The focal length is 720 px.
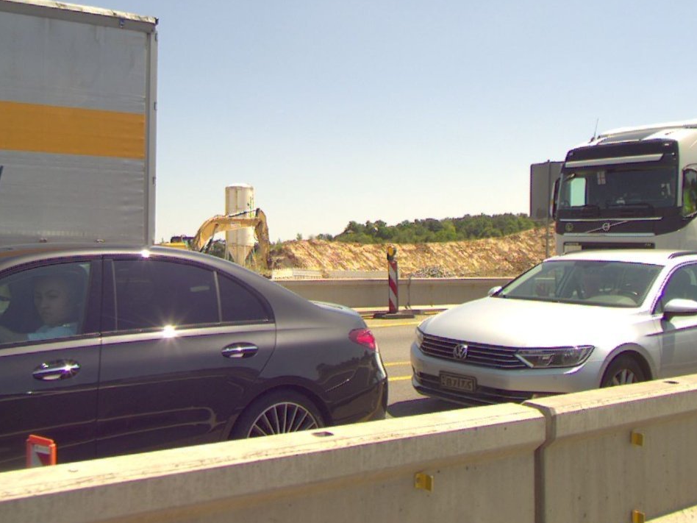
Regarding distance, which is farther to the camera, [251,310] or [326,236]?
[326,236]

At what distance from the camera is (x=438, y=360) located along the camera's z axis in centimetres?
628

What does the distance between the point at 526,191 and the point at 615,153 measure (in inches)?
299

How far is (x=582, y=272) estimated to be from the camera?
807 centimetres

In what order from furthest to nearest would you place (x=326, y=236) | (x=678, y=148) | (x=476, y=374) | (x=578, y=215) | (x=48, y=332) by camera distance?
1. (x=326, y=236)
2. (x=578, y=215)
3. (x=678, y=148)
4. (x=476, y=374)
5. (x=48, y=332)

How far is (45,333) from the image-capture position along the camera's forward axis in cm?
356

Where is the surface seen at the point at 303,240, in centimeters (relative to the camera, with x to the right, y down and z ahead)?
(-483, -213, 7466)

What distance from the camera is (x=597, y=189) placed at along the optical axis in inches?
646

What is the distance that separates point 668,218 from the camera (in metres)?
14.2

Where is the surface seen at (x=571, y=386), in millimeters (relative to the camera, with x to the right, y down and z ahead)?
(1602, 882, 5807)

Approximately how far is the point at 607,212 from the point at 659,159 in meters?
1.26

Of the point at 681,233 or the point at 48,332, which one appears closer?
the point at 48,332

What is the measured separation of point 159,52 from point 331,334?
530 cm

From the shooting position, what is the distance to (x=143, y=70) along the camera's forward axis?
26.8ft

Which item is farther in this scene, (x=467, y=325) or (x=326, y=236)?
(x=326, y=236)

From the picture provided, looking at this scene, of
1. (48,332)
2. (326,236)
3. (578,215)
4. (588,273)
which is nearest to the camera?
(48,332)

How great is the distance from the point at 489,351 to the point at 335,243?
7135 centimetres

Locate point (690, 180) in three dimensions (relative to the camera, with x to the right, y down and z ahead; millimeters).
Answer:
(6330, -1501, 15066)

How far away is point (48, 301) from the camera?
12.2 ft

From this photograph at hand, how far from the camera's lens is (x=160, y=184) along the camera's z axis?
8.34 m

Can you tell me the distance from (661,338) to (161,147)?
5415 mm

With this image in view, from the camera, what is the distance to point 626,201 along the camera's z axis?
14787mm

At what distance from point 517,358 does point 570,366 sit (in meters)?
0.37
